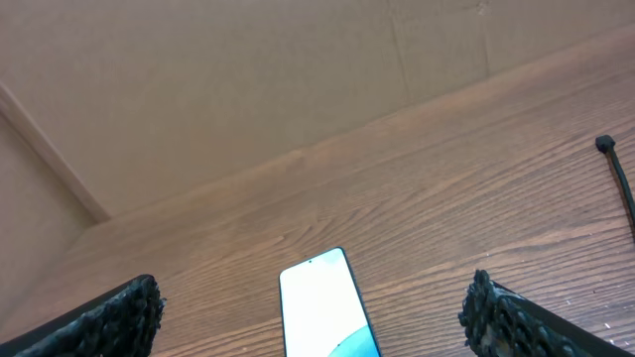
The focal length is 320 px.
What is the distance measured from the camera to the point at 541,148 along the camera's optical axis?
369mm

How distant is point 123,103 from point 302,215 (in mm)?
411

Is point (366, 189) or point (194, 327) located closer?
point (194, 327)

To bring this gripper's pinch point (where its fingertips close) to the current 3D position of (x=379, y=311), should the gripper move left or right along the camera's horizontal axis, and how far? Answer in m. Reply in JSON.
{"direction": "right", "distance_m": 0.053}

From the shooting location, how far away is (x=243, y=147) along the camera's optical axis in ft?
2.079

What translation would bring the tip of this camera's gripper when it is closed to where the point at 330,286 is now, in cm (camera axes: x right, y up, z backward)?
(1.3, -6.7, -20.8)

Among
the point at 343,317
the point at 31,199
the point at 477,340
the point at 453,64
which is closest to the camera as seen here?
the point at 477,340

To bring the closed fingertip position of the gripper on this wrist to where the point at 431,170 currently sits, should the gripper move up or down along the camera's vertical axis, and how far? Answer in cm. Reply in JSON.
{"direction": "up", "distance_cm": 4.5}

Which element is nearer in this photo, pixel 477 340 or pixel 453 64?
pixel 477 340

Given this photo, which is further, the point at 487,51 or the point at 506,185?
the point at 487,51

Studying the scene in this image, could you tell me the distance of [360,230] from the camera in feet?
1.207

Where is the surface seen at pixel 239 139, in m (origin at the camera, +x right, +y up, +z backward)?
(-0.153, 0.077, -0.626)

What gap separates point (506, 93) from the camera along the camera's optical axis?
50.5 centimetres

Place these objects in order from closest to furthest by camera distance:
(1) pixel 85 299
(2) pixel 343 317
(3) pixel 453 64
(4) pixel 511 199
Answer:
(2) pixel 343 317 → (4) pixel 511 199 → (1) pixel 85 299 → (3) pixel 453 64

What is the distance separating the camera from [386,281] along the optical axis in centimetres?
29.7

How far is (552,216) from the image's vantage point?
28.7 centimetres

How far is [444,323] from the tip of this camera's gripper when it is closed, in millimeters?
194

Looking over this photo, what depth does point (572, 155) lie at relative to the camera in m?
0.341

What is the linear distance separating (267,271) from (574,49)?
622 millimetres

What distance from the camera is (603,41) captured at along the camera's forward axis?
0.532 meters

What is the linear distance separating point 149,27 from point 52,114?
25.8cm

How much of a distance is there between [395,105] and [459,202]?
12.14 inches

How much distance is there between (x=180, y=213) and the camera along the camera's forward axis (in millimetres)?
587

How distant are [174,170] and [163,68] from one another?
0.650ft

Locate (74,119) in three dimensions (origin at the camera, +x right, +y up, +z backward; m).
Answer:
(-0.454, 0.111, -0.595)

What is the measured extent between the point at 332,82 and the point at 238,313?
0.416 m

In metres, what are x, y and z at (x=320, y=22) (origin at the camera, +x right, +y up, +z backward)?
(0.004, 0.262, -0.536)
